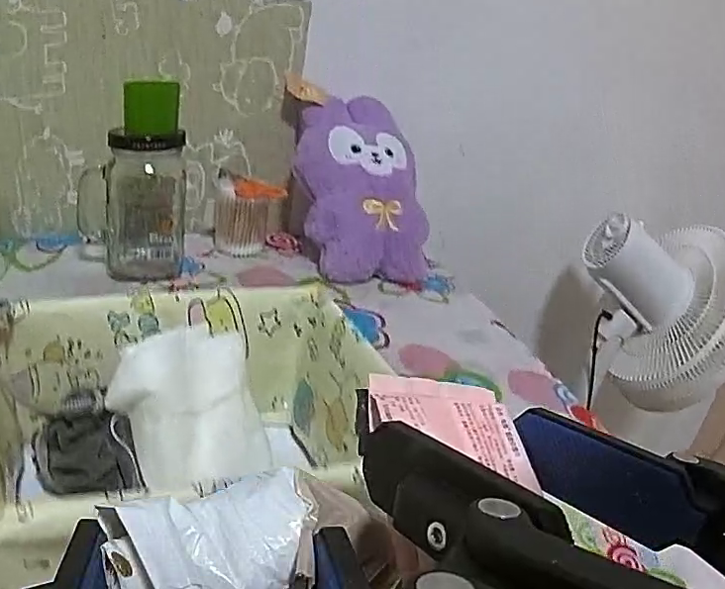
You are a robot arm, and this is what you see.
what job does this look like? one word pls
Tidying
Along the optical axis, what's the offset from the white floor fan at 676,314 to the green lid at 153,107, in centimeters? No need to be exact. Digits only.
-28
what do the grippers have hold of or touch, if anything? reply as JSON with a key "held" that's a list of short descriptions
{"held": ["white shiny plastic packet", "pink packet with printed text"]}
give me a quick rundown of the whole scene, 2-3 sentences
A table with a colorful patterned cover stands near a plain pale wall, with a glass mug jar, a container of cotton swabs and a purple plush toy towards the back. In front of them is a pale yellow patterned bin with a white soft-looking item and a dark grey pouch inside. Black and blue gripper parts come in from the bottom, and a white fan is off to the right.
